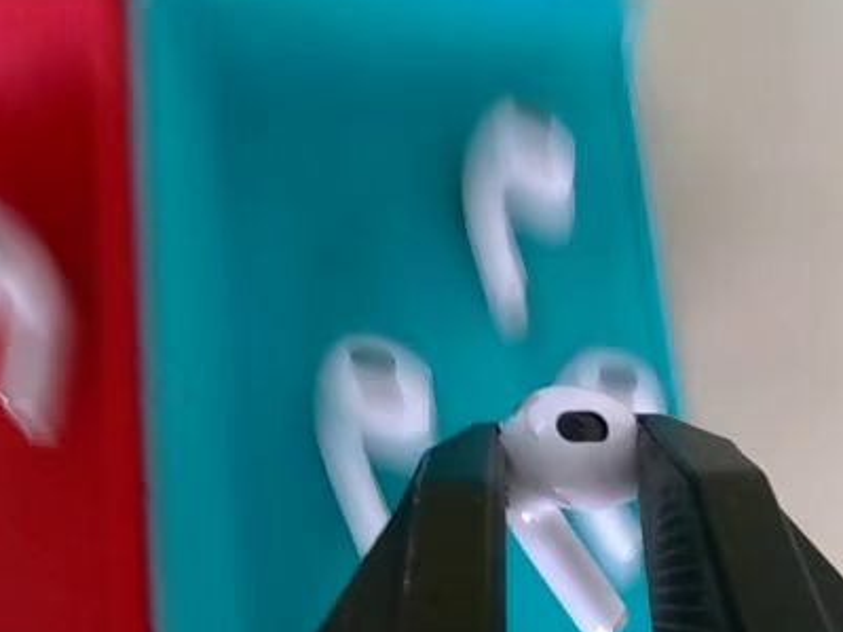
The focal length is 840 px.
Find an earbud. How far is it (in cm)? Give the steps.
Pixel: (522, 153)
Edge pixels: (518, 104), (518, 335)
Apparent size = 335 - 104 = 231 px
Physical size ~ 4.6 cm
Distance = focal length * physical size / apparent size = 840 * 4.6 / 231 = 16.7 cm
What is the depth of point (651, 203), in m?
0.173
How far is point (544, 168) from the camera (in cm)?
16.2
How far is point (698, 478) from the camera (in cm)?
7.5
